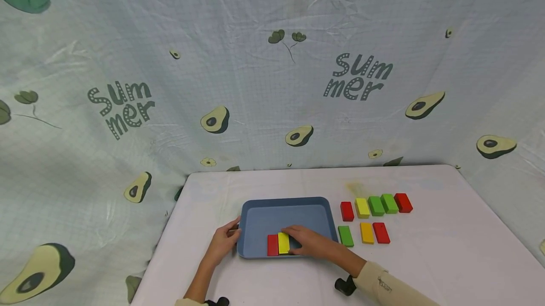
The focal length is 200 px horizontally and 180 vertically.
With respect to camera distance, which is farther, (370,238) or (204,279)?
(370,238)

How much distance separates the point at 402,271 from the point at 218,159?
2.112ft

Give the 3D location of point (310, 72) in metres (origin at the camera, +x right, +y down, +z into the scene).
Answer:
(0.091, -0.231, 0.525)

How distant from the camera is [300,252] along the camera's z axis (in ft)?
1.668

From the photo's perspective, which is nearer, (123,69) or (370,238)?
(123,69)

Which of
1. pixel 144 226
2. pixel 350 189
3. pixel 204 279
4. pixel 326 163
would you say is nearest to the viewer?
pixel 204 279

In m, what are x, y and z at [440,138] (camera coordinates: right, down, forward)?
(0.544, -0.056, 0.669)

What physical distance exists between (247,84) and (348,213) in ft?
1.642

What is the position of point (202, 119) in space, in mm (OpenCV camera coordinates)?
(-210, -111, 597)

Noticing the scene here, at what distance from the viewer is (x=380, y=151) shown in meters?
0.732

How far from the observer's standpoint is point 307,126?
0.652 meters

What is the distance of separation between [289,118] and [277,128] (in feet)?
0.177

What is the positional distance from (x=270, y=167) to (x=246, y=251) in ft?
1.105

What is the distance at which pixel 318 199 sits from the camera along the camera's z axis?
67.7cm

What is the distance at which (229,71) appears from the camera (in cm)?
50.8

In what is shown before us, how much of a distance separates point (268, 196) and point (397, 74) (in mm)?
537

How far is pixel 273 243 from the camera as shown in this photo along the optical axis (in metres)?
0.561

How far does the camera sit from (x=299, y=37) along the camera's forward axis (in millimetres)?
465

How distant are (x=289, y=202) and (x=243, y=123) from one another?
32.0 centimetres

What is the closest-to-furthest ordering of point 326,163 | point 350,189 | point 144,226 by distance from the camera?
point 144,226
point 350,189
point 326,163

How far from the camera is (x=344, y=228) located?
58.8 centimetres

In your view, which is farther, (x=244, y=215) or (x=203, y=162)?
(x=203, y=162)

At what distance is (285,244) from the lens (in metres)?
0.556
